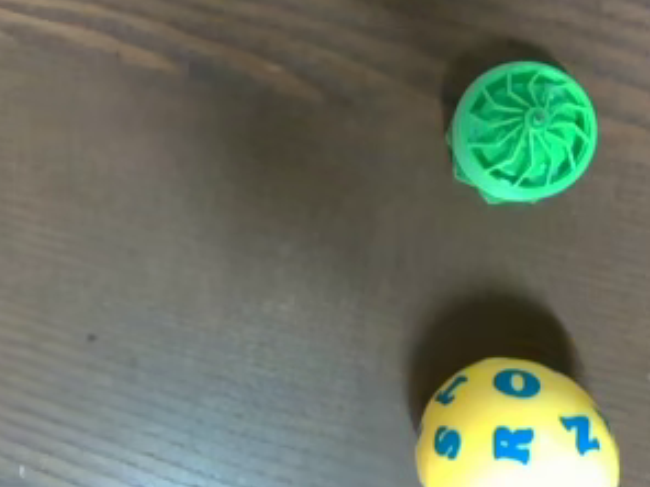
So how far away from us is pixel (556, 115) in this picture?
27.4 cm
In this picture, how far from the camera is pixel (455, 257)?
29.5 cm
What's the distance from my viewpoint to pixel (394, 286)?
29.2 cm
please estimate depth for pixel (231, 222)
29.1 cm
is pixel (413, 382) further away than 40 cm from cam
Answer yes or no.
no
